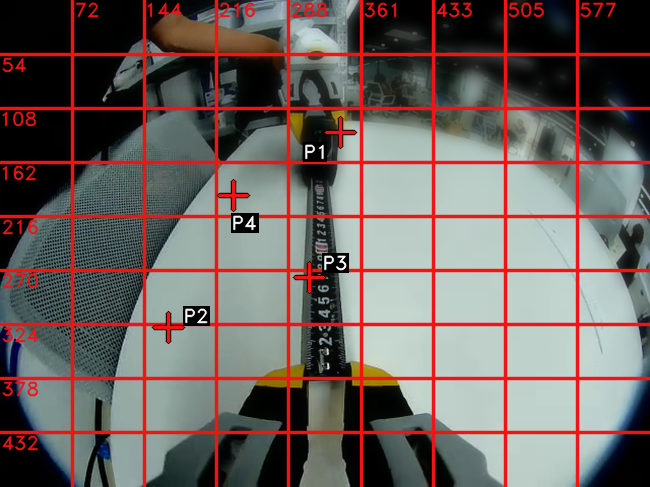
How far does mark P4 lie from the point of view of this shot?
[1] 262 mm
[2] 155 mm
1

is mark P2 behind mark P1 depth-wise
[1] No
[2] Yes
1

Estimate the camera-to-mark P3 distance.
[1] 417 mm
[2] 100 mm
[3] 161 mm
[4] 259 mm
3

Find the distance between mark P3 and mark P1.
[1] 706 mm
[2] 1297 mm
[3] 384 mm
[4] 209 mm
4

